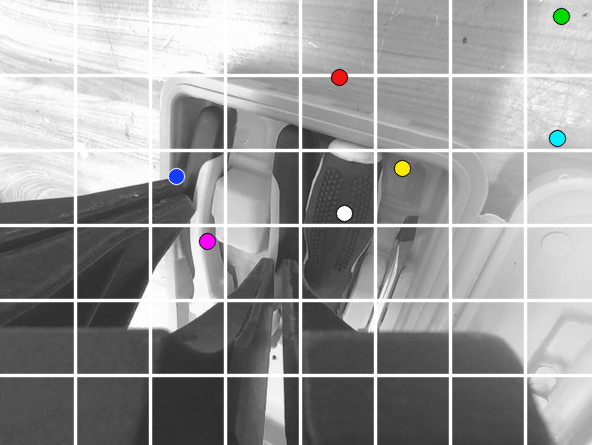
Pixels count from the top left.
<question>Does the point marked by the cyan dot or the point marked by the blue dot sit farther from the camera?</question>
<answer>the point marked by the blue dot</answer>
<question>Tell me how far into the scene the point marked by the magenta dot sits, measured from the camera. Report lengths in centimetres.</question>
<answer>About 16.4 cm.</answer>
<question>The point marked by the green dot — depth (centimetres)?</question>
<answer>It's about 10.0 cm away.</answer>
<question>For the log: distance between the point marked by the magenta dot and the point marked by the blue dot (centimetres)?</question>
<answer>Roughly 3.2 cm.</answer>
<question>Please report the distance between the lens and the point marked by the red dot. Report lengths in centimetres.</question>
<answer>The point marked by the red dot sits about 13.2 cm away.</answer>
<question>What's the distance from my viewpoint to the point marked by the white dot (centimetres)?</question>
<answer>12.2 cm or so.</answer>
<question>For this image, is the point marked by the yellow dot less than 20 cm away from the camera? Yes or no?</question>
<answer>Yes</answer>
